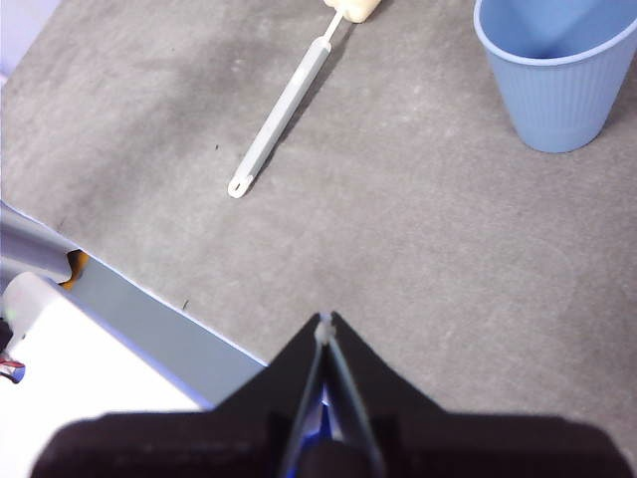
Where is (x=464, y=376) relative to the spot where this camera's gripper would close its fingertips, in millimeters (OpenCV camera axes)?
(85, 60, 145)

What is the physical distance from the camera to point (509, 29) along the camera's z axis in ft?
0.870

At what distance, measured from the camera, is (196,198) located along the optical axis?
43.2cm

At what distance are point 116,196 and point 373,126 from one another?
0.292m

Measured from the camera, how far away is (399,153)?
354 millimetres

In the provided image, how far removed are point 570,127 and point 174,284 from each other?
333 mm

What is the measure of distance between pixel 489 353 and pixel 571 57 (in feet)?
0.557

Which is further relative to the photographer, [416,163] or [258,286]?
[258,286]

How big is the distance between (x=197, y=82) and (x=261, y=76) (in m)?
0.086

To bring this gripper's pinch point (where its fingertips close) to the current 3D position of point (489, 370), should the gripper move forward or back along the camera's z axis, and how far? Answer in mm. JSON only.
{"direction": "forward", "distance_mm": 140}

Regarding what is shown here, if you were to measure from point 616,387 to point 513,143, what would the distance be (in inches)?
6.59

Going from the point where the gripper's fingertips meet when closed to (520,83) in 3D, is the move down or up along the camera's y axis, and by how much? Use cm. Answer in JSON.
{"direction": "up", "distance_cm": 10.8}

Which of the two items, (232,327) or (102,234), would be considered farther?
(102,234)

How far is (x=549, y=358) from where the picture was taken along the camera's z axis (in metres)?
0.263

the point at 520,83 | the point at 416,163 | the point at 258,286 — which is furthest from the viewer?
the point at 258,286

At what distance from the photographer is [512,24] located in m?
0.265

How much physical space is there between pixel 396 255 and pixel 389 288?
2.5 centimetres

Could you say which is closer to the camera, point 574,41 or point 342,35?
point 574,41

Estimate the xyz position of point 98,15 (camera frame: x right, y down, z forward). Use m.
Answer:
(-0.329, -0.321, 0.649)

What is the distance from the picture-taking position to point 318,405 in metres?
0.110

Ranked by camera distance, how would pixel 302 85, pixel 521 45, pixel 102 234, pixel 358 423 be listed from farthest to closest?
1. pixel 102 234
2. pixel 302 85
3. pixel 521 45
4. pixel 358 423

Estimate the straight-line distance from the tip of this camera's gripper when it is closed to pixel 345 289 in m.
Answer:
0.200

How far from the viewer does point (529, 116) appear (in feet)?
0.877

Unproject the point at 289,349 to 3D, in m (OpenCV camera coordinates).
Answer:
(-0.009, 0.026, 0.104)

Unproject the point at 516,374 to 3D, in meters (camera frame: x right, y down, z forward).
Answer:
(0.112, 0.081, 0.267)

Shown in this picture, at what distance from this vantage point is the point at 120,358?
0.402 m

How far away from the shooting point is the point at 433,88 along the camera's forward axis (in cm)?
36.2
